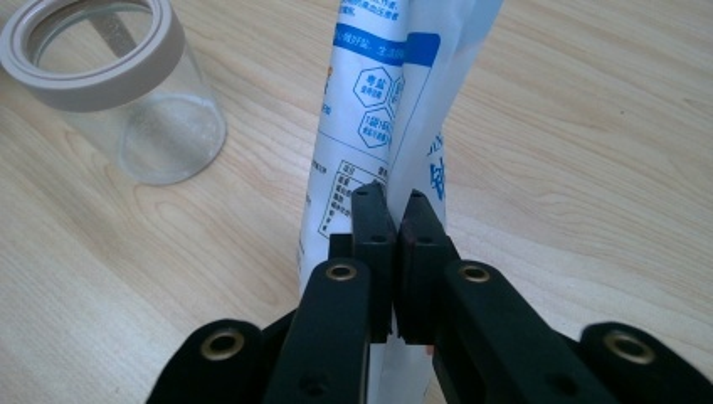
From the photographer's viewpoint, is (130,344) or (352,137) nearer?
(352,137)

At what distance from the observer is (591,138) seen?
10.16 inches

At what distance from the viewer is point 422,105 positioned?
0.09 metres

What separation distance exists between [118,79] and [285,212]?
0.11 metres

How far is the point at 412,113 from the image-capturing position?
0.288 feet

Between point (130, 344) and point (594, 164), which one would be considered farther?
point (594, 164)

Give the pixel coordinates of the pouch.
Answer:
[396, 101]

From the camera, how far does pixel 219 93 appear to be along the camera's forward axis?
0.28 meters

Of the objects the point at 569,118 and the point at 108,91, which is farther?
the point at 569,118

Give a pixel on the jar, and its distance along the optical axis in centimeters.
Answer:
(118, 93), 16.9 centimeters

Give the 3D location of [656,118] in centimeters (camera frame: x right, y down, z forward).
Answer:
(22.0, -6.1, 26.6)

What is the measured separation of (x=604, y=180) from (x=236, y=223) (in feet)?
0.80

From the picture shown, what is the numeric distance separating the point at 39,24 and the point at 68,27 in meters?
0.01

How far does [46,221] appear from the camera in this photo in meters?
0.23

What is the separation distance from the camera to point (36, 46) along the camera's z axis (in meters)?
0.18

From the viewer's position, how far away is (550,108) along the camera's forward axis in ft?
0.89

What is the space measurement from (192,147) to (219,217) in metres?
0.05

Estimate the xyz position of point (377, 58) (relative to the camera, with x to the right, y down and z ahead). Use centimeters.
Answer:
(0.7, -4.4, 11.2)

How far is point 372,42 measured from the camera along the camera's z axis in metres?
0.11
